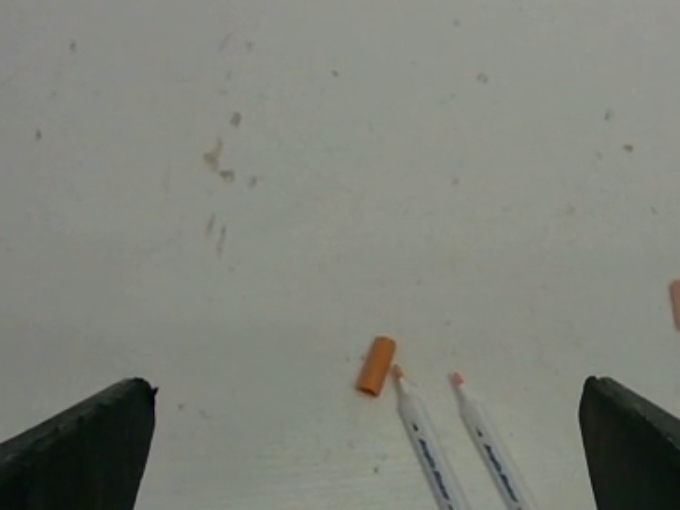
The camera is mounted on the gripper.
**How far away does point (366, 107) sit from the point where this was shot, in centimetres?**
Around 45.3 centimetres.

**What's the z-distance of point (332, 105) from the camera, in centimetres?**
Around 45.0 centimetres.

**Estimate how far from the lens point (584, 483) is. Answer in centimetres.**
Around 37.5 centimetres.

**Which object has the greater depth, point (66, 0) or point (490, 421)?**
Point (66, 0).

